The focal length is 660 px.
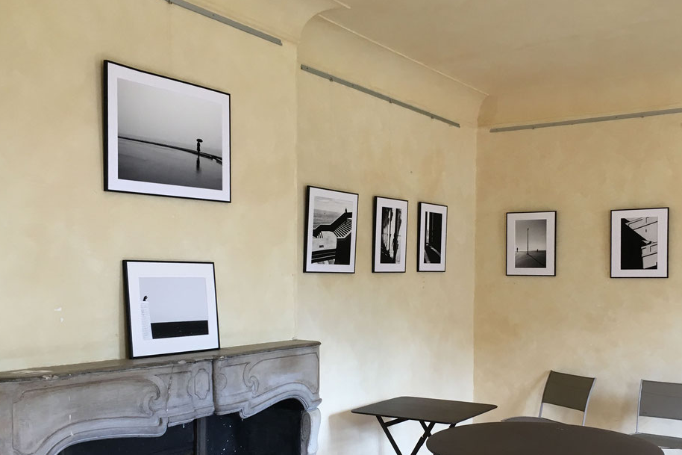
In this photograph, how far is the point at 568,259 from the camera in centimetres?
608

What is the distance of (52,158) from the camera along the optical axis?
282cm

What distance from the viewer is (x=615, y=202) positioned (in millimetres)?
5845

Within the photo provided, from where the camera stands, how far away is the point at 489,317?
254 inches

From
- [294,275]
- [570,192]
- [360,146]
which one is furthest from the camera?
[570,192]

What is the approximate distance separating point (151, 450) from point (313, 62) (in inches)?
110

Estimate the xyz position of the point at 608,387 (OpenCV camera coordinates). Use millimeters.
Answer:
(2339, 1396, 5766)

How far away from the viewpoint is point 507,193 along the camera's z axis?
21.0 ft

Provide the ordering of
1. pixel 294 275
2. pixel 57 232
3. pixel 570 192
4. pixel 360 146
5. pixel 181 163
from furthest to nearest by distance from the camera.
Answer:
pixel 570 192, pixel 360 146, pixel 294 275, pixel 181 163, pixel 57 232

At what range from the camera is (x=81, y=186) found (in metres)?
2.92

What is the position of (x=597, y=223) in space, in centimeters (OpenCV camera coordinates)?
(231, -4, 594)

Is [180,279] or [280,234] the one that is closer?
[180,279]

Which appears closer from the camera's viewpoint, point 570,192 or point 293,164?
point 293,164

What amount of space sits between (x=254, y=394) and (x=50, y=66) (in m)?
1.84

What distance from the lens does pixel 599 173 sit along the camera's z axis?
5946 millimetres

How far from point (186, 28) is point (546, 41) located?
283 cm

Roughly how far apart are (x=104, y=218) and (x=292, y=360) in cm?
131

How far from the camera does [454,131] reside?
6289 mm

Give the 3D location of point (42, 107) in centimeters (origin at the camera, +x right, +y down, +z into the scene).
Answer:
(-127, -51, 279)

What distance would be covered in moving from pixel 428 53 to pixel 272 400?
10.1 feet

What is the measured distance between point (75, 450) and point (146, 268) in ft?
2.78

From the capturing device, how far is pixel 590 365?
19.3ft
